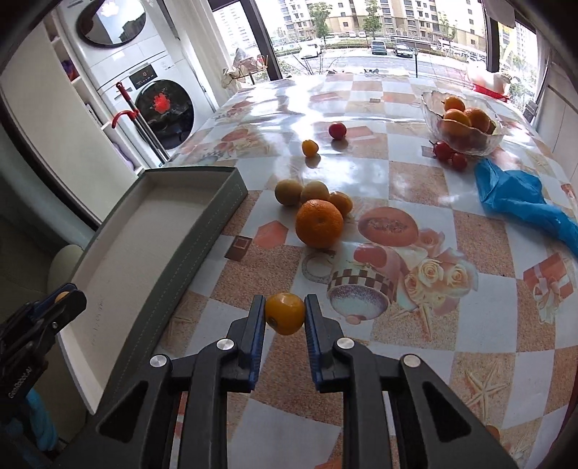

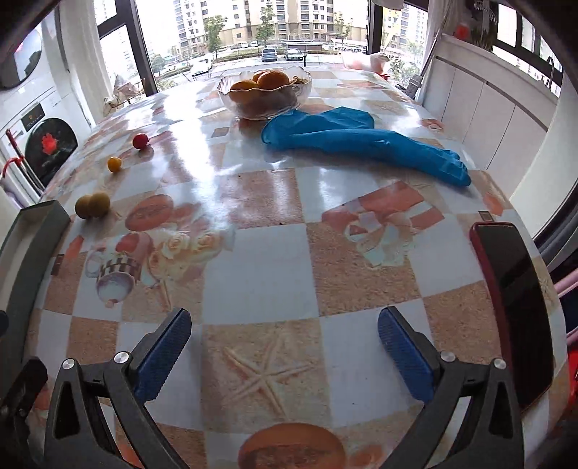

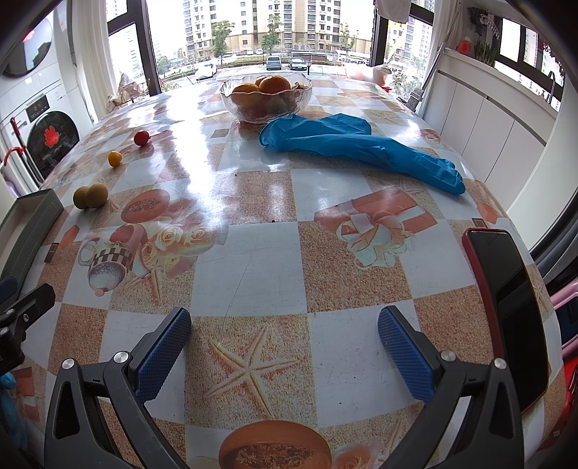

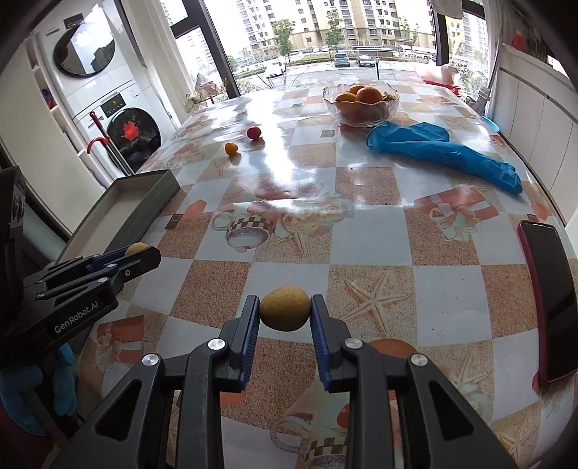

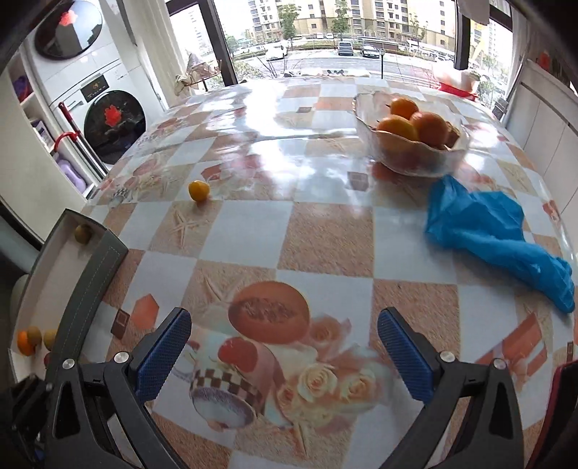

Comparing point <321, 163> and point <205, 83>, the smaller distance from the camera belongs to point <321, 163>.
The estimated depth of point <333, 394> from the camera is 0.10 m.
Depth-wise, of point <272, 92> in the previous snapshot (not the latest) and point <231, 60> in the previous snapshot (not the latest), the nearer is point <272, 92> in the previous snapshot (not the latest).
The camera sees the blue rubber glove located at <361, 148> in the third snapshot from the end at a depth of 0.18 m.
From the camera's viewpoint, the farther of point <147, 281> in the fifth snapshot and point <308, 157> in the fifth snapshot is point <308, 157> in the fifth snapshot.
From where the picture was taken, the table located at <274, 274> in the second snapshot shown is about 0.13 m away.
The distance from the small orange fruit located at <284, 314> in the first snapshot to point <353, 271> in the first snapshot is 0.08 m.
